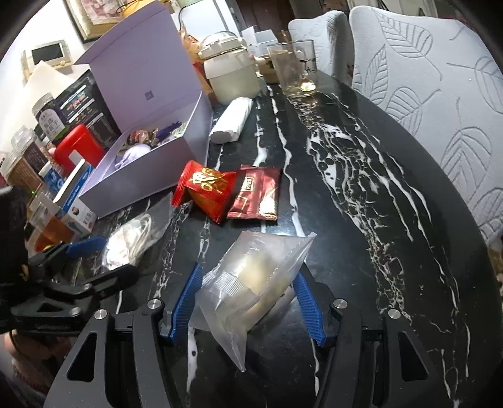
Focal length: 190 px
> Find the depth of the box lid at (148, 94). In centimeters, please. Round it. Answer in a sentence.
From where the picture was taken, the box lid at (148, 94) is about 31 centimeters away.
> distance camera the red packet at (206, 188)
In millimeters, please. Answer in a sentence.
Relative to the camera, the red packet at (206, 188) sits at a depth of 168 millimeters.
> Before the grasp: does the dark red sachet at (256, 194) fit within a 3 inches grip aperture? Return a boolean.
true
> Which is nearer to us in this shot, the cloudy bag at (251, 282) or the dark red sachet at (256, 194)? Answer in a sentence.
Measured from the camera, the closer of the cloudy bag at (251, 282) and the dark red sachet at (256, 194) is the cloudy bag.
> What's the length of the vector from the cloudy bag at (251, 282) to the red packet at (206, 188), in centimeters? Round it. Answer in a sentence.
The straight-line distance between the cloudy bag at (251, 282) and the red packet at (206, 188) is 10 centimeters.
